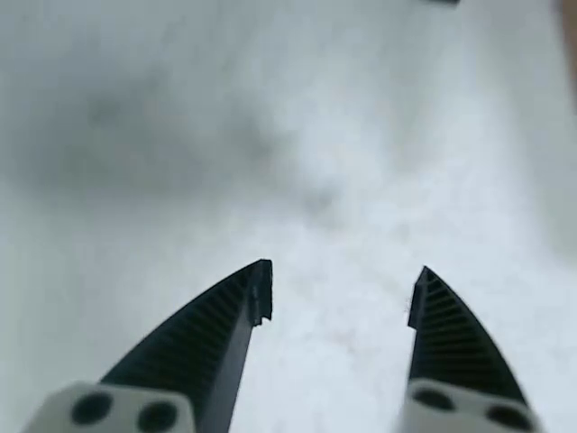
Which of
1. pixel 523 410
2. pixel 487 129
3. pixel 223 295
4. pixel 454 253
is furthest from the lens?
pixel 454 253

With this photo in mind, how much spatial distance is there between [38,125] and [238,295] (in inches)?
3.59

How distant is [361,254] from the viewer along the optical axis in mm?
156

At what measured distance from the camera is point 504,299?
0.536ft

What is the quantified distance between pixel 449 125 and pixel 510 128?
0.020 m

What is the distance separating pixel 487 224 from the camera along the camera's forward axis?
0.485 feet

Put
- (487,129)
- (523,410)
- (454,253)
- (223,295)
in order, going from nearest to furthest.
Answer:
(523,410)
(223,295)
(487,129)
(454,253)

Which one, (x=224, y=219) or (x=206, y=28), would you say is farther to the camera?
(x=224, y=219)

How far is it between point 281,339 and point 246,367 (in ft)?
0.078

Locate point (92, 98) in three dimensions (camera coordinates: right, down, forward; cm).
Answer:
(-6.6, -3.8, 13.2)

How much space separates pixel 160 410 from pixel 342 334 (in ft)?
0.365

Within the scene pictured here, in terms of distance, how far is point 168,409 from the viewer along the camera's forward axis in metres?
0.073

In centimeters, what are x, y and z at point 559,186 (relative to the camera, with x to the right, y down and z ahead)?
(9.0, -1.0, 14.0)

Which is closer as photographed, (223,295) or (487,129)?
(223,295)

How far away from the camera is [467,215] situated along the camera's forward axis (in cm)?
14.7

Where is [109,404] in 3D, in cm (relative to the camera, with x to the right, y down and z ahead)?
(-3.4, 3.4, 7.4)

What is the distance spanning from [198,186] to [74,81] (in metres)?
0.050

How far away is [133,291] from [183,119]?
77mm

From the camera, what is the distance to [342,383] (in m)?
0.187

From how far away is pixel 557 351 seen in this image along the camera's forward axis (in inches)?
6.91

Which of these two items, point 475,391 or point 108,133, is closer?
point 475,391

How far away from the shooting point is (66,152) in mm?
141

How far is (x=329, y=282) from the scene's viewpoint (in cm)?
16.3
